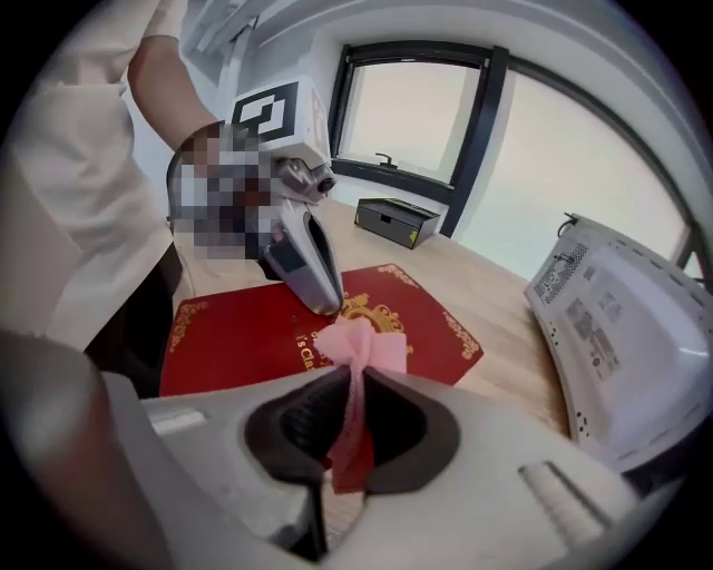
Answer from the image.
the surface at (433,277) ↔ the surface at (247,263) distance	37 centimetres
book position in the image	(240,334)
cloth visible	1
